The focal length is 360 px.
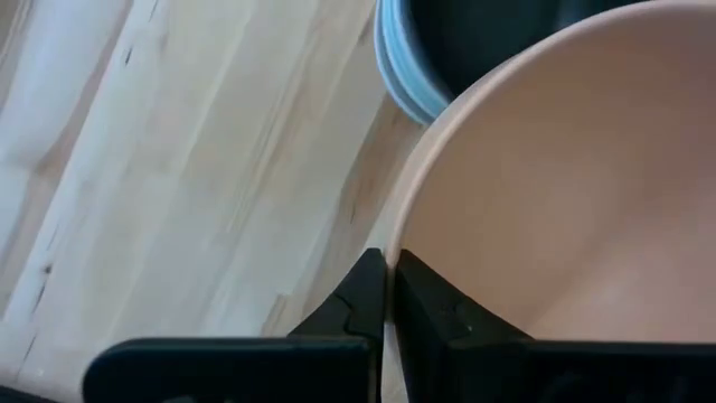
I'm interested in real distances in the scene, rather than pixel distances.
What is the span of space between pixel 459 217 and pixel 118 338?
1.158ft

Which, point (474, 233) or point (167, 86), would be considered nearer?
point (474, 233)

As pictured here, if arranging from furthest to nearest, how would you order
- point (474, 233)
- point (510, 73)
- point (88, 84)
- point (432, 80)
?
point (88, 84) → point (432, 80) → point (474, 233) → point (510, 73)

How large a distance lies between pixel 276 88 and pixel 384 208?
0.484 feet

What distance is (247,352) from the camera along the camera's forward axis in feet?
0.114

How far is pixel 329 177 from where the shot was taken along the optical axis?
1.113 feet

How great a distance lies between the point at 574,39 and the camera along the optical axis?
0.100 meters

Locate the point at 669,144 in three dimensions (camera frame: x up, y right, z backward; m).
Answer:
(0.023, 0.117, -0.135)

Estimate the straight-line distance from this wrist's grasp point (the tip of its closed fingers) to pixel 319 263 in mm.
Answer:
247

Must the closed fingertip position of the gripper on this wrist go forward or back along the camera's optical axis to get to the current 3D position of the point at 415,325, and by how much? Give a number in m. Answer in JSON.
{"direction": "back", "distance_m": 0.033}

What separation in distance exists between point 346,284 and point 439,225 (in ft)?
0.166

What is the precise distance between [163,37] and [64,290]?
0.240 meters

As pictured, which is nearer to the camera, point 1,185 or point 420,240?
point 420,240

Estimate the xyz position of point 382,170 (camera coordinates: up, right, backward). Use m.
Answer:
(0.032, 0.020, -0.345)

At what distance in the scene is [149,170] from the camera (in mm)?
316

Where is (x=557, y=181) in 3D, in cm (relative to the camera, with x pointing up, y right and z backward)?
(0.8, 7.4, -13.5)

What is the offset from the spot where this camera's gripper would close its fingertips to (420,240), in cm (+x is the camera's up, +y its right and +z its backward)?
(0.8, 0.9, -0.8)

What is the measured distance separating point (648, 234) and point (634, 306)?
0.031 metres

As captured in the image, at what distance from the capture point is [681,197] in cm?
14.3

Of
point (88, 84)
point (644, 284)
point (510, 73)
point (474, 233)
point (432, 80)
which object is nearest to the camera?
point (510, 73)

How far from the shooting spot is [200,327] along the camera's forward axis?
34.1 centimetres

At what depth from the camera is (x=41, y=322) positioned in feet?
1.053

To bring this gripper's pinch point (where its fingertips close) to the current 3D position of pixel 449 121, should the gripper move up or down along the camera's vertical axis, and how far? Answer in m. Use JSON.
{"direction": "up", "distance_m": 0.042}

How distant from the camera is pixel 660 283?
14.9 centimetres

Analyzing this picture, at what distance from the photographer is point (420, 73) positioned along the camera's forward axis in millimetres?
200

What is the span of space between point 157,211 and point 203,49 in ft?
0.482

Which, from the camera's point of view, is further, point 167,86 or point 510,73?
point 167,86
